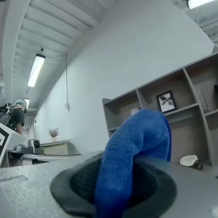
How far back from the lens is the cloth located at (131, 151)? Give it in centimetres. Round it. Depth: 8 cm.
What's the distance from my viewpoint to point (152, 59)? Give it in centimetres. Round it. Point (152, 59) sits about 70 cm away.
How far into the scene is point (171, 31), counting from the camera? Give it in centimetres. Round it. Approximately 57 cm.
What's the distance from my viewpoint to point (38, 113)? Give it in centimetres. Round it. Its depth is about 366 cm.
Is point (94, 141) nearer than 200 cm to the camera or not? Yes
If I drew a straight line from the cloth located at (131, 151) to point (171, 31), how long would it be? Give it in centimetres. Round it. Around 99 cm, point to point.
